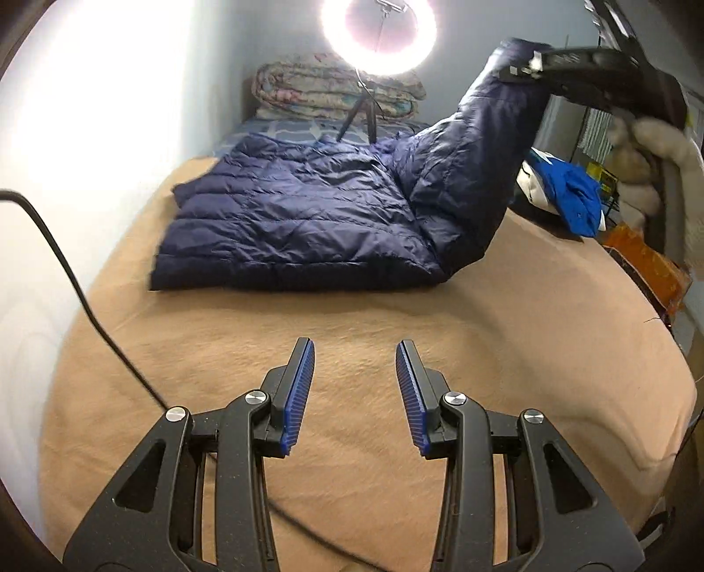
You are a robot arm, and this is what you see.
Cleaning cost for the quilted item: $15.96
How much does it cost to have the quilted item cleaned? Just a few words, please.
It costs $15.96
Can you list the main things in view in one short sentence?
I can see a puffy quilted item, a ring light on a stand, folded patterned bedding, a cable and gripper jaws on a cloth-covered surface.
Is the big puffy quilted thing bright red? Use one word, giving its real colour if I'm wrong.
Navy
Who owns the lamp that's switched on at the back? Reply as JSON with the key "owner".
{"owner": "can't tell from the photo"}
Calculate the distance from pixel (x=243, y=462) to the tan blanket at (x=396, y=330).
18.1cm.
